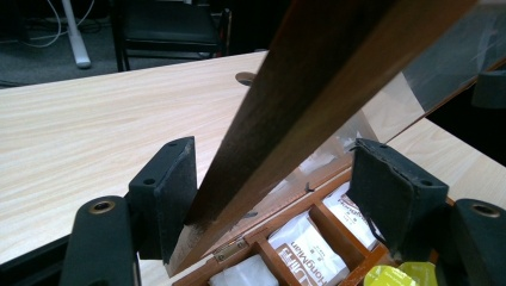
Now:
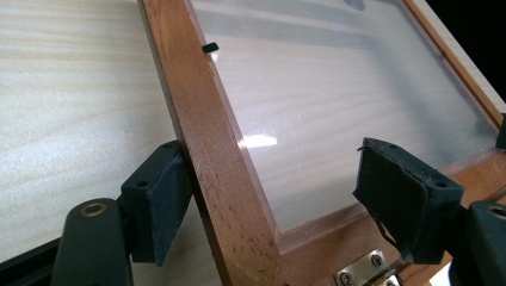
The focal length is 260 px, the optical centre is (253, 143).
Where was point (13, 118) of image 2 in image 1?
[58, 231]
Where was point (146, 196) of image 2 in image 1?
on the gripper
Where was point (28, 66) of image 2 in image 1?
[58, 203]
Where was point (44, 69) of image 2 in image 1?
[66, 202]
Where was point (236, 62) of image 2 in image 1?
hidden
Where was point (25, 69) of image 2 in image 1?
[58, 206]
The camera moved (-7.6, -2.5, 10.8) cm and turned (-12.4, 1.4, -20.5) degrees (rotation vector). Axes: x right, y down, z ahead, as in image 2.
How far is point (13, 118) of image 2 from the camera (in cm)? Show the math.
In image 1: (58, 231)
Lens distortion: small
Without the rotation = (58, 231) rotated by (12.4, -1.4, 20.5) degrees = (43, 100)
Shift in x = 43 − 13 = 30 px
Pixels from centre = 43 − 253 = -210 px
Depth = (focal length × move right − pixels from centre × move ahead) / shift = (260 × (-7.6) − (-210) × 10.8) / 30 = (-1976 − (-2268)) / 30 = 292 / 30 = 9.7 cm
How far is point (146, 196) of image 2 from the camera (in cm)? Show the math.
In image 1: it moves with the camera, so can't triangulate
Depth ≈ 6.5 cm
